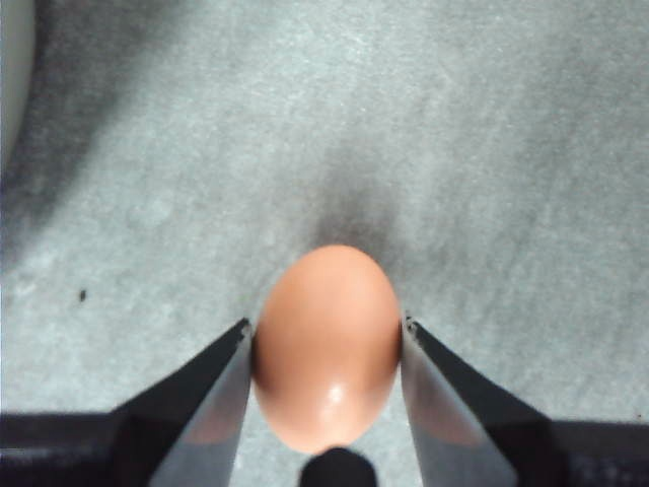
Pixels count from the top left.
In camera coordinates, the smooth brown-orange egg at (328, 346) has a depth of 11.1 centimeters.
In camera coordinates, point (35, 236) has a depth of 16.3 centimeters.
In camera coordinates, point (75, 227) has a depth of 16.2 centimeters.
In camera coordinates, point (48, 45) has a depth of 16.7 centimeters.
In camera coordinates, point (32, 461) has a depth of 5.3 centimeters.
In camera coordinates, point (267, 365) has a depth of 11.6 centimeters.
